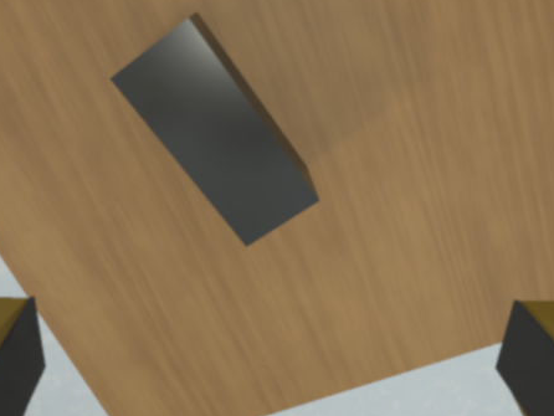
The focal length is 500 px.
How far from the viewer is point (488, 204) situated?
23.2cm

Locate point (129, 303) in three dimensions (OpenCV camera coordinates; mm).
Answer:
(-72, 46, 242)

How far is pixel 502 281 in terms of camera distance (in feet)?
0.82

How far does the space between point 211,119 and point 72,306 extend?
0.427 ft

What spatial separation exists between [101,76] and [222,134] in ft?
0.21

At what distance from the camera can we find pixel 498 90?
8.29 inches

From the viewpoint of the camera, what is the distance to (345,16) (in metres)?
0.19

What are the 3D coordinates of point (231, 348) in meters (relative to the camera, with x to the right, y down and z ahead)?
(-0.023, 0.071, 0.257)

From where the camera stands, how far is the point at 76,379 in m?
0.26

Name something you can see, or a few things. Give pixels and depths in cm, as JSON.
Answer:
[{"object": "block", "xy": [217, 131], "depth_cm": 17.1}]

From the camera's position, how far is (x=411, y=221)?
0.23m

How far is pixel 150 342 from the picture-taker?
0.827ft

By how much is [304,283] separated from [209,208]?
2.36 inches

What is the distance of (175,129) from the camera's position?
170 millimetres
